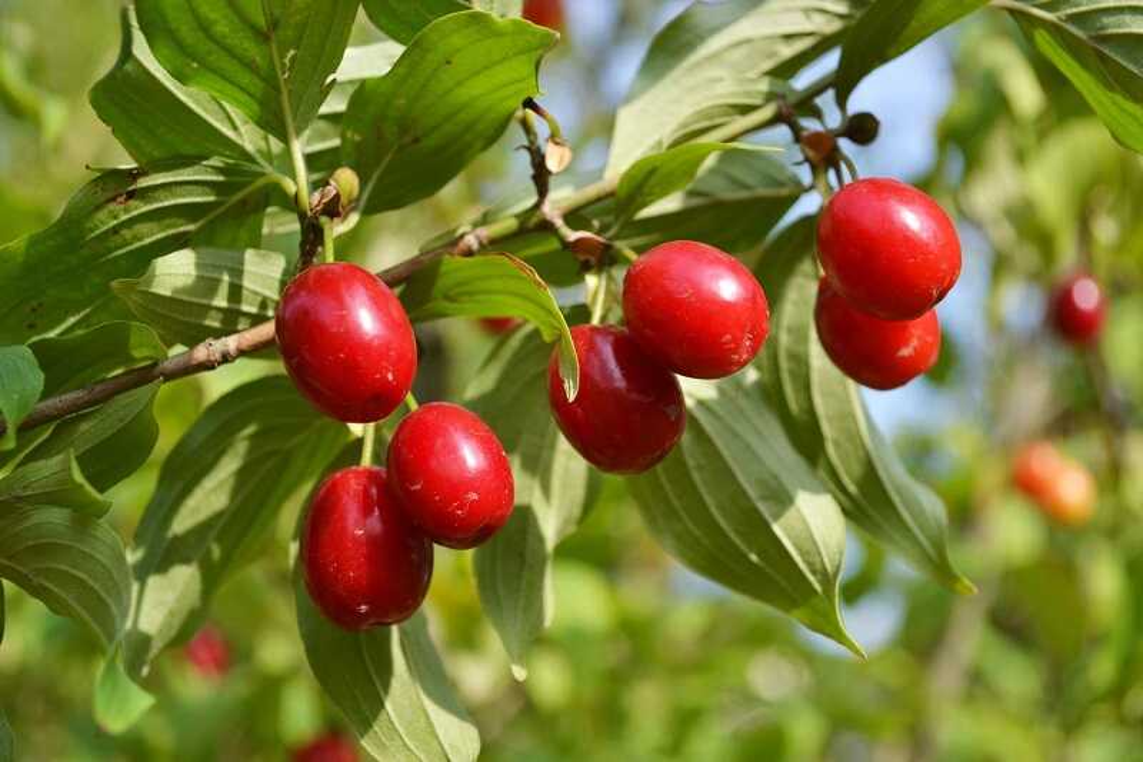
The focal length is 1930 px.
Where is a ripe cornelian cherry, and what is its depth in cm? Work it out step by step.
Pixel: (346, 342)
Edge pixels: (307, 269), (385, 416)
Apparent span = sqrt((385 - 307)**2 + (416 - 269)**2) = 166 px
Real span ~ 1.7 cm
Depth = focal length * real span / apparent span = 1930 * 1.7 / 166 = 19.8 cm
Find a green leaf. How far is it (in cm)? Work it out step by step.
Pixel: (840, 419)
Edge pixels: (763, 256), (955, 588)
Apparent span = sqrt((955 - 763)**2 + (588 - 256)**2) = 384 px
Real span ~ 5.0 cm
Depth = focal length * real span / apparent span = 1930 * 5.0 / 384 = 25.1 cm
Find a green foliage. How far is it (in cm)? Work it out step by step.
Pixel: (440, 105)
Edge pixels: (360, 202), (527, 23)
Apparent span = sqrt((527 - 360)**2 + (202 - 23)**2) = 245 px
Real span ~ 2.8 cm
Depth = focal length * real span / apparent span = 1930 * 2.8 / 245 = 22.1 cm
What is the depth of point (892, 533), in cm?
24.9
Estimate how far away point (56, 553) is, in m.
0.208
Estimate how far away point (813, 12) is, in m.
0.244
